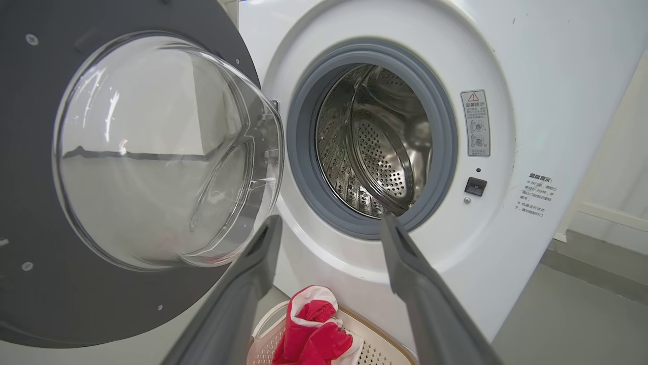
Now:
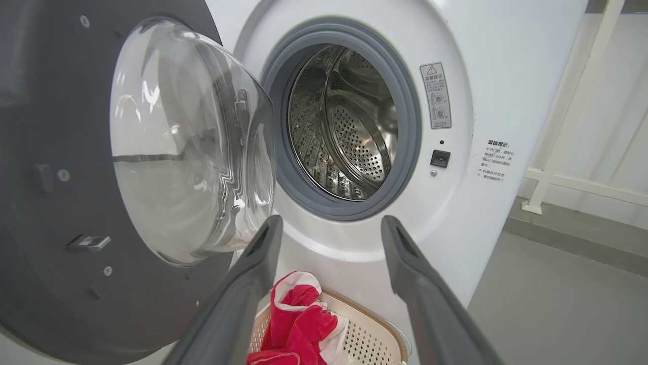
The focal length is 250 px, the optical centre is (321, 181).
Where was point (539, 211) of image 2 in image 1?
[564, 238]
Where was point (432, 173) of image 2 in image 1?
[466, 200]
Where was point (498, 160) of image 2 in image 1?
[539, 195]
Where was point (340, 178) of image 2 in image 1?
[360, 192]
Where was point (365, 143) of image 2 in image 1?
[389, 158]
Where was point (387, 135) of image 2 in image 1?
[412, 152]
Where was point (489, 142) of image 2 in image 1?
[530, 175]
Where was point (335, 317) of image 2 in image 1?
[350, 336]
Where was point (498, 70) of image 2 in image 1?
[546, 104]
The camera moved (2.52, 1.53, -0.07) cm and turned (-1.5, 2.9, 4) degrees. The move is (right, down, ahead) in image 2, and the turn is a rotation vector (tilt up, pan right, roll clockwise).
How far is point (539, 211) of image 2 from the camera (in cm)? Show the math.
Match in image 1: (564, 238)
Lens distortion: too large to triangulate
Depth: about 94.0 cm
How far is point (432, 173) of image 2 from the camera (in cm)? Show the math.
Match in image 1: (466, 200)
Lens distortion: small
Corrected for the turn = (466, 200) rotated by (1.5, -2.9, -4) degrees = (450, 184)
Disparity in x = 450 - 432 = 18 px
Pixels from centre = 450 - 321 = 129 px
Depth = (focal length * move right - pixels from centre * move ahead) / disparity = (250 * 2.52 - 129 * (-0.07)) / 18 = (630 - (-9.03)) / 18 = 639.03 / 18 = 35.5 cm
